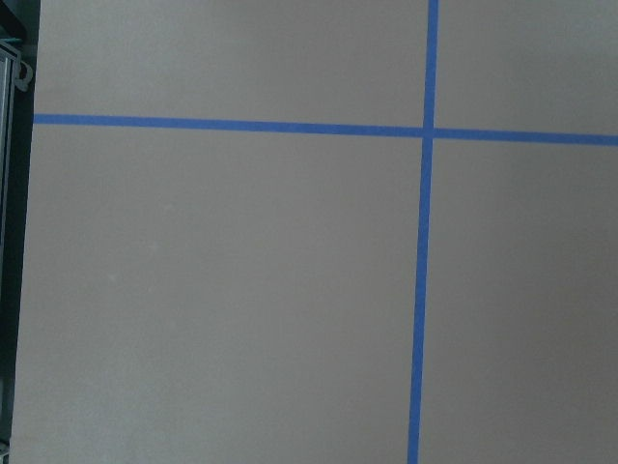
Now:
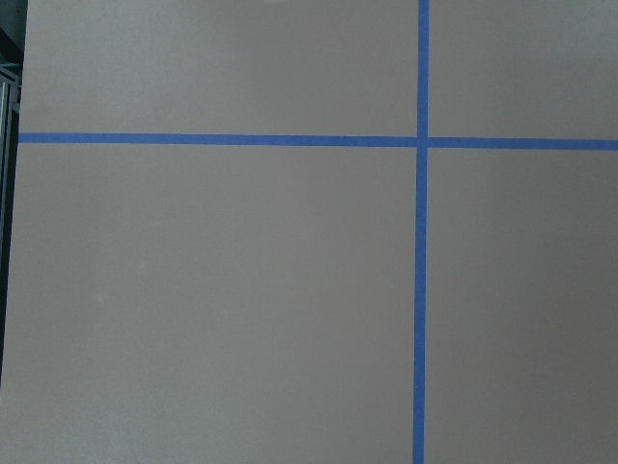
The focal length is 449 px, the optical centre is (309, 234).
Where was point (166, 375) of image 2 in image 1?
[176, 352]
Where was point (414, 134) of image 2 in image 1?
[420, 125]
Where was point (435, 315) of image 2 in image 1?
[436, 300]
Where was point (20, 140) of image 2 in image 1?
[35, 121]
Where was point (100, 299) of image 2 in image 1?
[113, 278]
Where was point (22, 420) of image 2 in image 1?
[37, 392]
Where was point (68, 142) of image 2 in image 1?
[81, 124]
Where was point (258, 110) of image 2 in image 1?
[269, 97]
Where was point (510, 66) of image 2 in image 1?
[516, 60]
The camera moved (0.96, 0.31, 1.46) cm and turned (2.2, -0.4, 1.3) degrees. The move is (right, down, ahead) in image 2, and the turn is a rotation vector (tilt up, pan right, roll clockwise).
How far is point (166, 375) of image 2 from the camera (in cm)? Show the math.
Same point in image 1: (176, 352)
Lens distortion: small
Corrected for the turn = (176, 352) rotated by (-2.2, 0.4, -1.3) degrees = (181, 373)
Parallax in x = 181 − 166 = 15 px
Pixels from centre = 181 − 309 = -128 px
Depth = (focal length × move right − pixels from centre × move ahead) / parallax = (449 × 0.96 − (-128) × 1.46) / 15 = (431.04 − (-186.88)) / 15 = 617.92 / 15 = 41.2 cm
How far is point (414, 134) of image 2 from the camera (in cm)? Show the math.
Same point in image 1: (420, 125)
Lens distortion: small
Corrected for the turn = (420, 125) rotated by (-2.2, 0.4, -1.3) degrees = (420, 140)
Parallax in x = 420 − 414 = 6 px, too small to triangulate
Depth ≈ 42.2 cm
